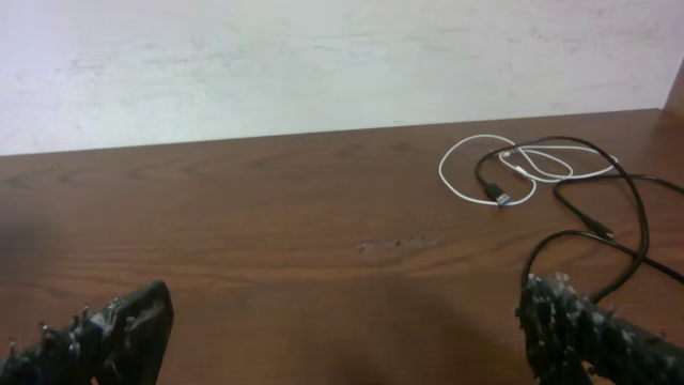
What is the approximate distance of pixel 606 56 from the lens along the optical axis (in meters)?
0.554

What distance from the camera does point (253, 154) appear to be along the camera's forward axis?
1.852ft

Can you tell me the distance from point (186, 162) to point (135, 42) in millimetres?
200

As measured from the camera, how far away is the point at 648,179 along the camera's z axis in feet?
1.379

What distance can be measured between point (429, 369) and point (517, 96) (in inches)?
19.99

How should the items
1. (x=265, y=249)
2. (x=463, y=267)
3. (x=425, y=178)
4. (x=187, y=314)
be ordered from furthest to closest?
(x=425, y=178)
(x=265, y=249)
(x=463, y=267)
(x=187, y=314)

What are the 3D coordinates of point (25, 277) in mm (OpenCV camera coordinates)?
(-327, 90, 358)

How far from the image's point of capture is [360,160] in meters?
0.516

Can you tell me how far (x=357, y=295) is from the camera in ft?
1.005

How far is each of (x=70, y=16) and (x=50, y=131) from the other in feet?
0.700

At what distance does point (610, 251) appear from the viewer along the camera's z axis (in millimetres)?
326

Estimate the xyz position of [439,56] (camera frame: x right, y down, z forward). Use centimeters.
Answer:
(16.1, -21.5, 55.3)

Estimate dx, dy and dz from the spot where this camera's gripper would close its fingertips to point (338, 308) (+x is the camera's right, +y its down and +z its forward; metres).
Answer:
(0.000, 0.066, 0.202)

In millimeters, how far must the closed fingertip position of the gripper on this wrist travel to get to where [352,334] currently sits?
197

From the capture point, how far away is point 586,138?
0.524 m

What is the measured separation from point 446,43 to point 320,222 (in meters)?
0.358

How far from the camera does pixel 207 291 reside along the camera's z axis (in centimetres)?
32.3

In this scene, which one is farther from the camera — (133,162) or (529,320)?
(133,162)

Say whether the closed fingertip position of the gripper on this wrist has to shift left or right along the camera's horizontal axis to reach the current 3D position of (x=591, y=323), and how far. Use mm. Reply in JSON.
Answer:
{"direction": "right", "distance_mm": 51}

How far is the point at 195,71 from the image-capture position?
561 mm

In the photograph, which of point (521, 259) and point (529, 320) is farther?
point (521, 259)

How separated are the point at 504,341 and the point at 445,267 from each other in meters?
0.082

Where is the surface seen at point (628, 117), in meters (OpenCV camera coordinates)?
(0.485, -0.123, 0.574)

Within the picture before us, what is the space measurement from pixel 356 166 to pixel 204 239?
8.99 inches

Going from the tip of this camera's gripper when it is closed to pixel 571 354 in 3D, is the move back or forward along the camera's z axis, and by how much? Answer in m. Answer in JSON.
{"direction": "back", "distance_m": 0.019}

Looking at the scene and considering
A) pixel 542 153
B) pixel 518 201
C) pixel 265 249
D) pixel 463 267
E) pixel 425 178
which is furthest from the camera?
pixel 542 153

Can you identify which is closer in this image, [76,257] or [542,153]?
[76,257]
